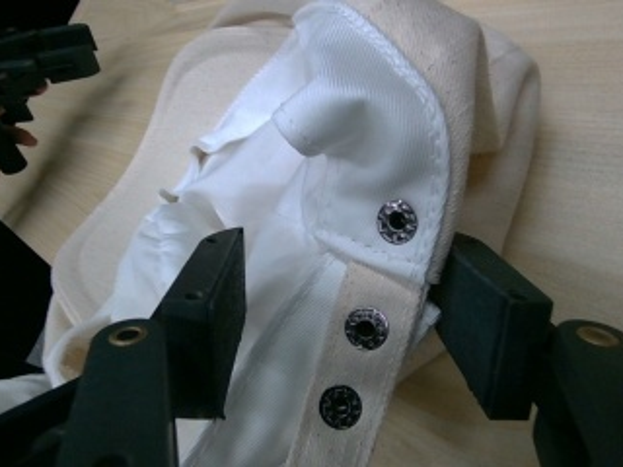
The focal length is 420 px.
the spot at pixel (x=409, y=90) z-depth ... 0.09 metres
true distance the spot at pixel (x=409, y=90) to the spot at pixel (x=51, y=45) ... 0.38 metres
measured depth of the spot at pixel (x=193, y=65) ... 0.25 metres
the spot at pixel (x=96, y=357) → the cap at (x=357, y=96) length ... 0.06 metres
